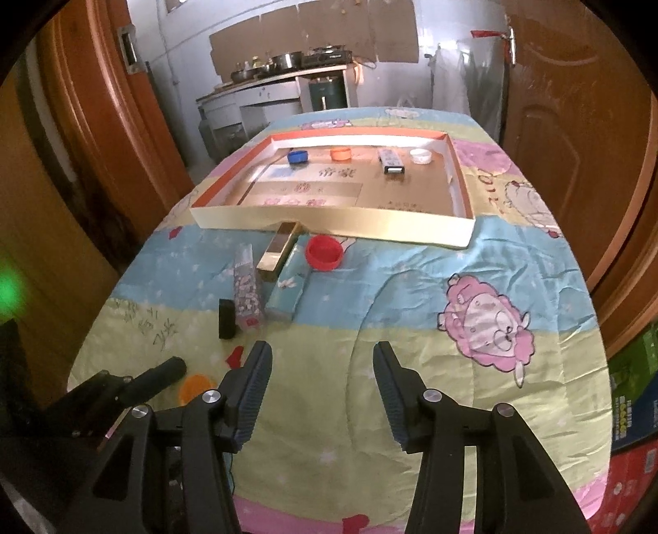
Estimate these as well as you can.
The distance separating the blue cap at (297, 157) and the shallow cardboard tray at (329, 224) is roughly one hundred sixty-eight millimetres.
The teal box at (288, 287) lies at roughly one hundred ninety-one millimetres from the camera.
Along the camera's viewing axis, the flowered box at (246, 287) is one hundred eighty-eight millimetres out.
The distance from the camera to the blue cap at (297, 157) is three hundred twenty-eight millimetres.
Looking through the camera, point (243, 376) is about eighty-nine millimetres away.
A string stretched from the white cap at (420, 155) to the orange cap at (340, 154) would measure one hundred twelve millimetres.
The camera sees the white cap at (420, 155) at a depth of three hundred two millimetres.
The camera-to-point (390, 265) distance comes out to one hundred ninety-nine millimetres.
